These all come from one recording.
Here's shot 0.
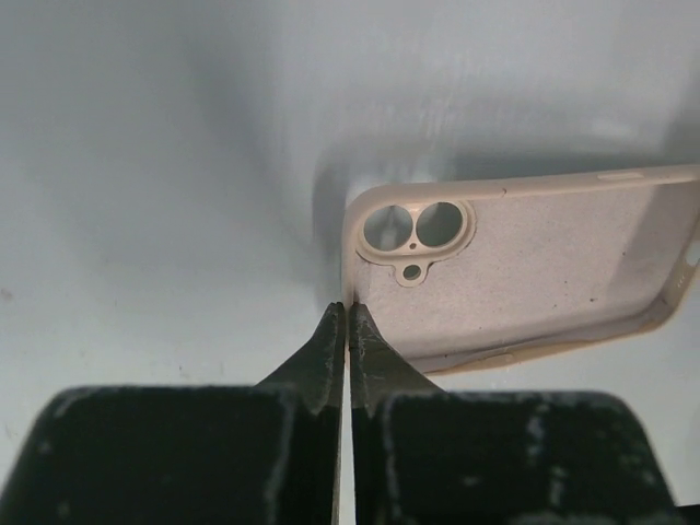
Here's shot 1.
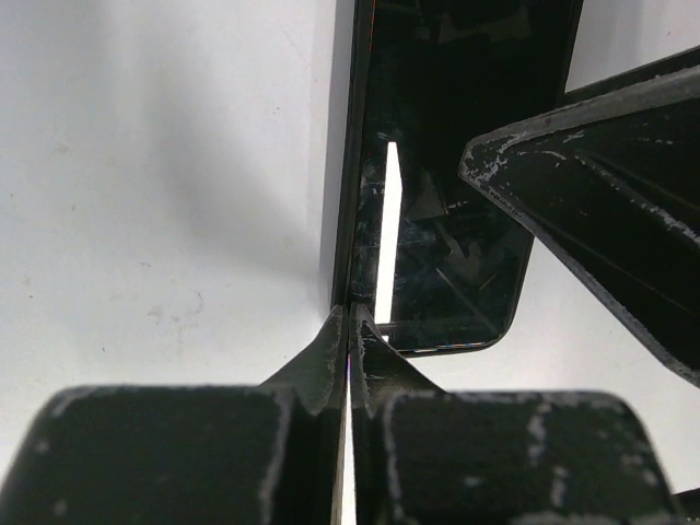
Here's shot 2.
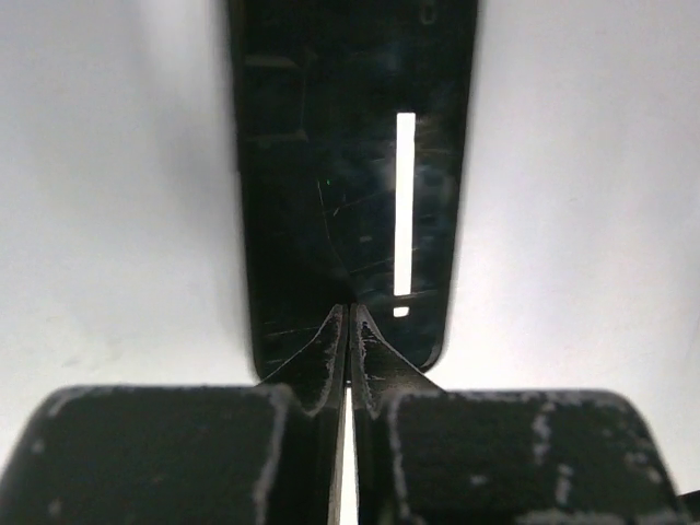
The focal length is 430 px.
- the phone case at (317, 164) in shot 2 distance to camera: 12.8cm
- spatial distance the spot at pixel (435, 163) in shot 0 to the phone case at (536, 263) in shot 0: 5.5cm
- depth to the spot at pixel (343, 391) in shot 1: 8.0cm
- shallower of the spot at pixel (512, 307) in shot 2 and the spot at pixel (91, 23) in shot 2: The spot at pixel (91, 23) in shot 2
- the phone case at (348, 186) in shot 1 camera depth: 14.0cm
